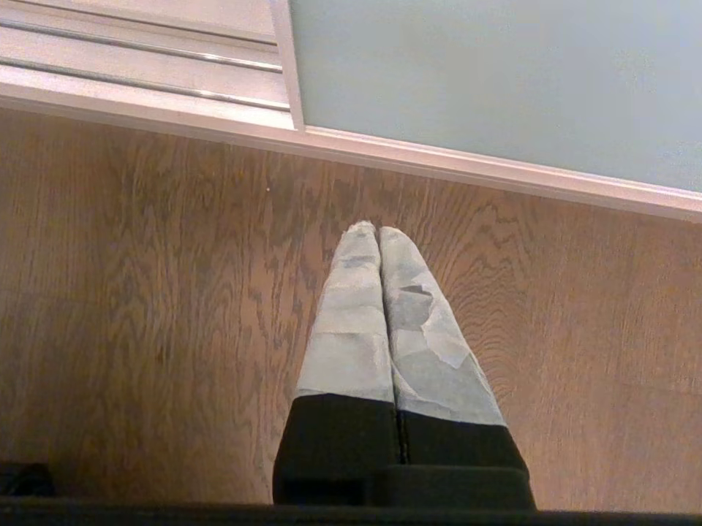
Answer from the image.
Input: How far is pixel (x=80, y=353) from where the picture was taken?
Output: 544 mm.
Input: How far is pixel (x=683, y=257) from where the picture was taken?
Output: 594 mm.
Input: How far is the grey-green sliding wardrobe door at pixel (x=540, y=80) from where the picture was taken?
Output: 324 mm.
